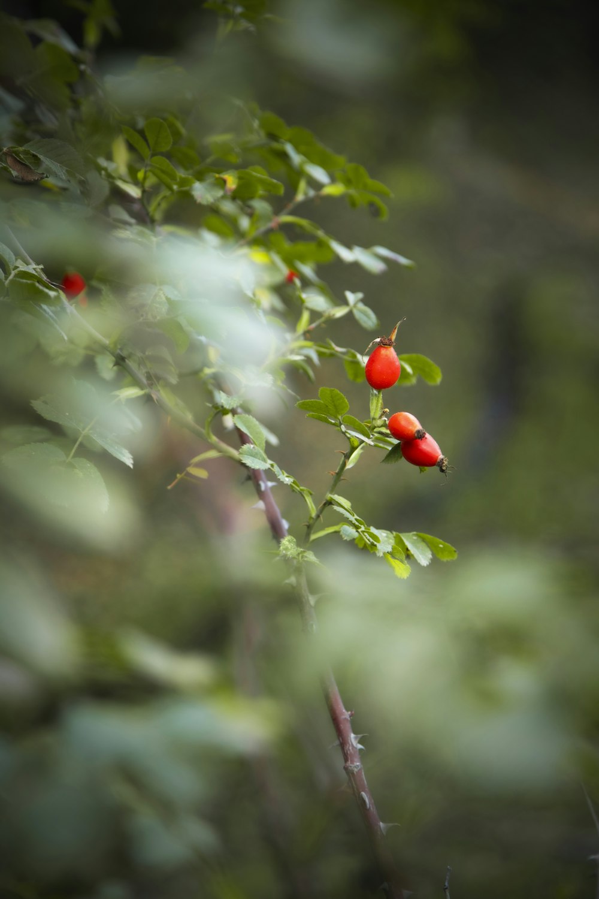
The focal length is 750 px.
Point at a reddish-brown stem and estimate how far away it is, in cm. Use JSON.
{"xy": [330, 695], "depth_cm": 26.1}
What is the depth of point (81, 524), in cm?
22.7
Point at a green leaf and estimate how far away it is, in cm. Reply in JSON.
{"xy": [87, 417], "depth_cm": 25.5}
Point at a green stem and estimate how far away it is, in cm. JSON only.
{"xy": [329, 492], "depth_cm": 25.0}
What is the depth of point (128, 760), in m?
0.254
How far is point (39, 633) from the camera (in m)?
0.221
